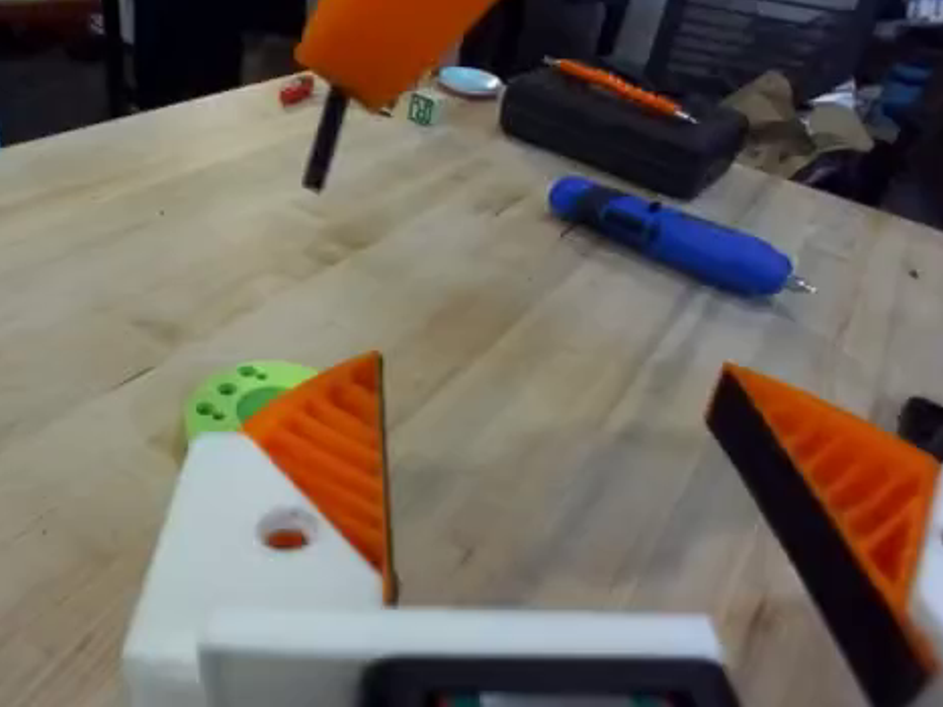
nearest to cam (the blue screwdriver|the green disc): The green disc.
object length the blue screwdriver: 9in.
